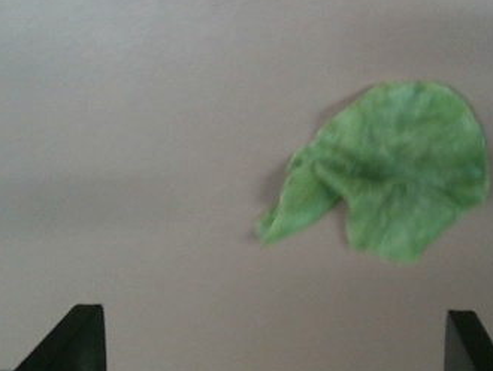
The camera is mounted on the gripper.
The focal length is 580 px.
To aim the arm at the leaf located at column 402, row 153, jog it 6.5 centimeters right and 2.4 centimeters up.
In the pointing direction, the distance still to close between the jaws and the leaf located at column 402, row 153 is 19.2 centimeters.
